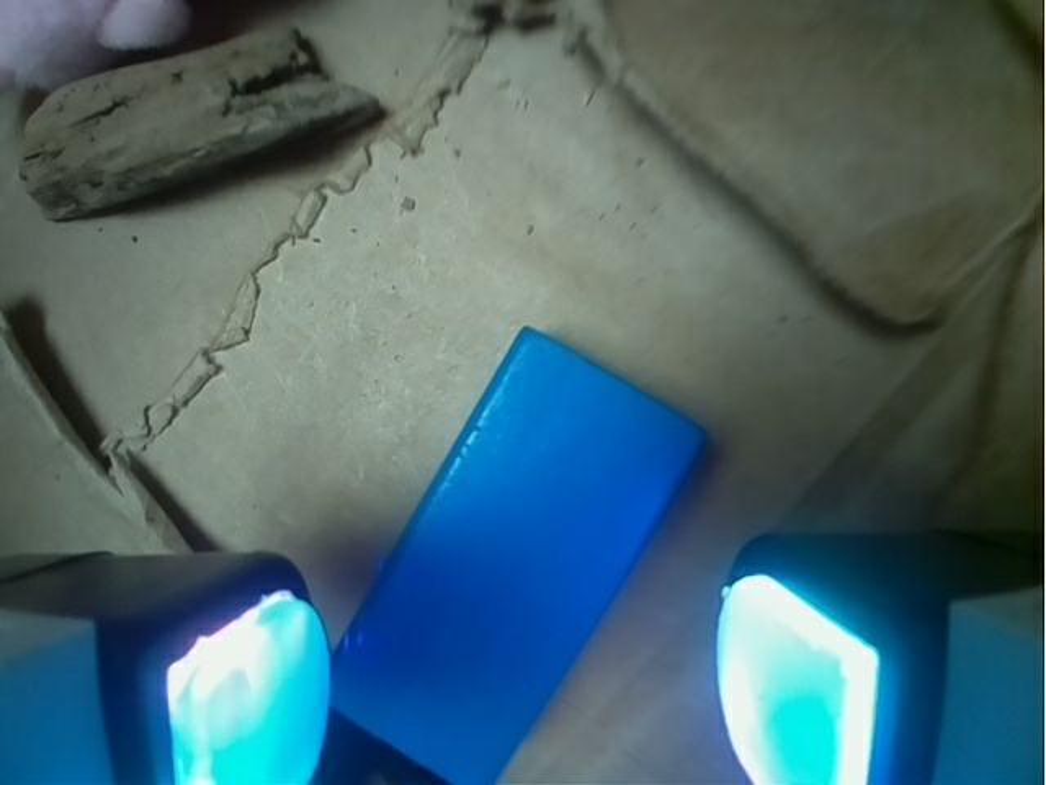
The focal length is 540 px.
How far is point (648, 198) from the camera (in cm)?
8.3
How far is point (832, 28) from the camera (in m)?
0.075
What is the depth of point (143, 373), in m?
0.097
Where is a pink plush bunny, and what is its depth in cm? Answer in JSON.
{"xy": [56, 41], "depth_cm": 7.7}
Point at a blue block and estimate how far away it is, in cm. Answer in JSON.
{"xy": [558, 481], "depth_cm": 7.4}
